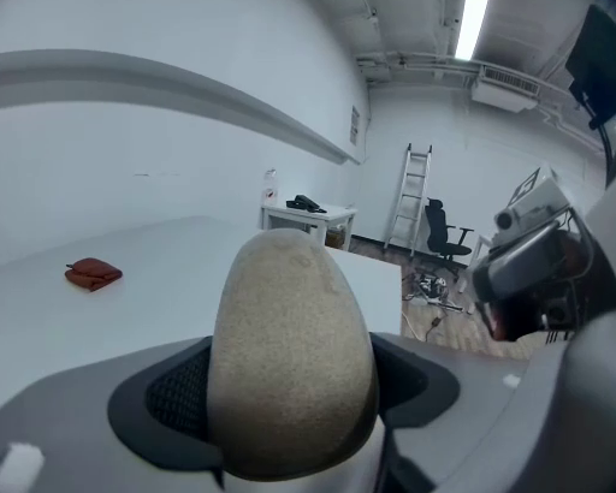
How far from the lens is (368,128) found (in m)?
2.638

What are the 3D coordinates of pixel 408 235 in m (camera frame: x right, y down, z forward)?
(1.558, -0.183, 2.645)

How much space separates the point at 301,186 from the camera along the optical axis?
1.722 metres

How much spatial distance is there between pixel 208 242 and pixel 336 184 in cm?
208.7

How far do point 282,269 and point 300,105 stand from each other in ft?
5.154

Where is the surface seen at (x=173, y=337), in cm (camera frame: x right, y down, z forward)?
(-17.9, 12.2, 19.1)

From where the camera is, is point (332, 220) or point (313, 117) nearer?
point (332, 220)

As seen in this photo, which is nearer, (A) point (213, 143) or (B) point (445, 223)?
(A) point (213, 143)

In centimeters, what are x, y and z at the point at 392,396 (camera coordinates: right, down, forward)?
(3.9, 6.7, 6.4)

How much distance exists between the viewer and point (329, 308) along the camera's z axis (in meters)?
0.070

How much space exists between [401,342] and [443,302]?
6.284 feet

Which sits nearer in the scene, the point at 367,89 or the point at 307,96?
the point at 307,96

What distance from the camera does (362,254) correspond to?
2.505 meters

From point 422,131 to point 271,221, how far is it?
2.723 meters

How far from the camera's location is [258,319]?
0.067 metres

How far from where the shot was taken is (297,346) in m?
0.061

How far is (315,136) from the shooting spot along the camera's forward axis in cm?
158.0

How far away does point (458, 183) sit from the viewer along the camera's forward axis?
7.259 ft

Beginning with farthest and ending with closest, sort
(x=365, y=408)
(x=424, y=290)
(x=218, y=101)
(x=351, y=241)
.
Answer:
(x=351, y=241), (x=424, y=290), (x=218, y=101), (x=365, y=408)

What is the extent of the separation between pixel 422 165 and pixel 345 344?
3149 millimetres

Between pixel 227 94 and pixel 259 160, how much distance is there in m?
0.488

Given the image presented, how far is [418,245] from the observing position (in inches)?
101.47

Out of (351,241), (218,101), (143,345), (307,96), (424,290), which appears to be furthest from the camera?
(351,241)
